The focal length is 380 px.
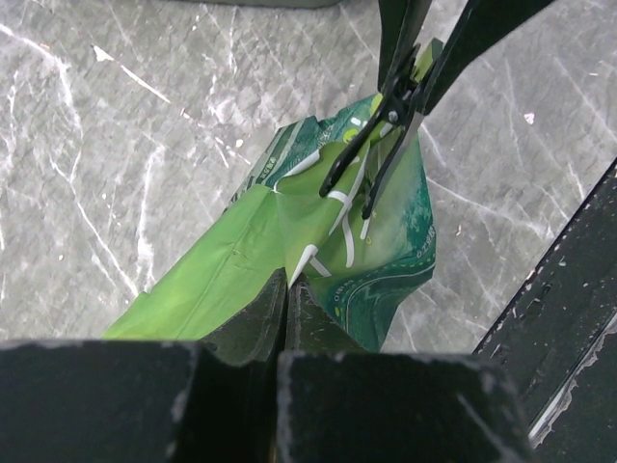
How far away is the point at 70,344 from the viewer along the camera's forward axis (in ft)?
0.11

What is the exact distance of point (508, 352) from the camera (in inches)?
11.29

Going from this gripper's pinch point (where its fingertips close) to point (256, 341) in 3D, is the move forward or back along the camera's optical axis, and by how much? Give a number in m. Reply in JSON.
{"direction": "back", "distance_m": 0.069}

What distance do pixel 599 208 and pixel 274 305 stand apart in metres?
0.31

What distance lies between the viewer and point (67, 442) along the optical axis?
0.096 feet

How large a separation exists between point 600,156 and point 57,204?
46.2cm

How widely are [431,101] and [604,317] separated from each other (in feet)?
0.83

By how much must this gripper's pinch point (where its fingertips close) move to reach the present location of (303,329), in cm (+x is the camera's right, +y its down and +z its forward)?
(0.5, 0.5, -6.1)

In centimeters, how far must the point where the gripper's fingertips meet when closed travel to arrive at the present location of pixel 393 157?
6.7

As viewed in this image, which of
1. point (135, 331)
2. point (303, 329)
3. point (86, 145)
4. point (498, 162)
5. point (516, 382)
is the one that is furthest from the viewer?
point (86, 145)

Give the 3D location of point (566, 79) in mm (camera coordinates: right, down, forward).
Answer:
(217, -129, 312)

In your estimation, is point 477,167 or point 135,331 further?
point 477,167

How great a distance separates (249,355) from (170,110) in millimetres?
317

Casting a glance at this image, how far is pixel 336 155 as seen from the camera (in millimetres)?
161

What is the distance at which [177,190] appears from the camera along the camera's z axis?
1.070ft

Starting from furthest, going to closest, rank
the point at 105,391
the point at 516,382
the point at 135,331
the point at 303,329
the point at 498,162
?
the point at 498,162 → the point at 516,382 → the point at 135,331 → the point at 303,329 → the point at 105,391

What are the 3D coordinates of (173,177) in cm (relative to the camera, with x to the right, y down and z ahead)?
(-11.7, -5.0, 32.8)

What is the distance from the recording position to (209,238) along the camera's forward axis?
7.71 inches

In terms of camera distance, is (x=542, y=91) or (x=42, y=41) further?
(x=42, y=41)

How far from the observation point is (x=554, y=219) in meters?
0.30

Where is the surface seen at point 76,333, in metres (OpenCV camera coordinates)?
(-0.195, 0.084, 0.317)

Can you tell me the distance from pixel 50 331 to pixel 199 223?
0.516ft

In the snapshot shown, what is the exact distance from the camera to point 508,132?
1.017 ft

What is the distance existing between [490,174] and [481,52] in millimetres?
217

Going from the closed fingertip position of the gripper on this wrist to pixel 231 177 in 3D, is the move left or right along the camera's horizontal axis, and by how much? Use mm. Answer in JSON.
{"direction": "left", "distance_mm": 59}

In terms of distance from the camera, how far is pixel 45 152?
0.34 meters

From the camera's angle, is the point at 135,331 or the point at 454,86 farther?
the point at 454,86
